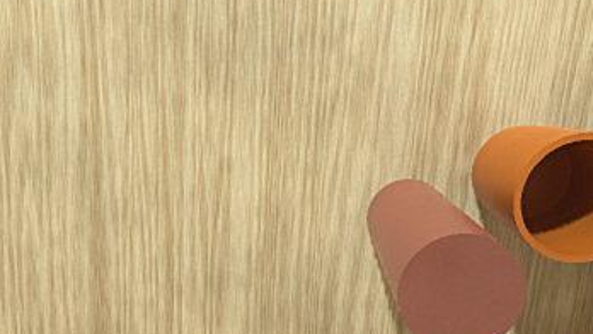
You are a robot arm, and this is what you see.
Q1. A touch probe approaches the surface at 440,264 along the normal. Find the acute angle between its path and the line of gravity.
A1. 0°

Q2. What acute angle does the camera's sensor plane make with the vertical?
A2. 82°

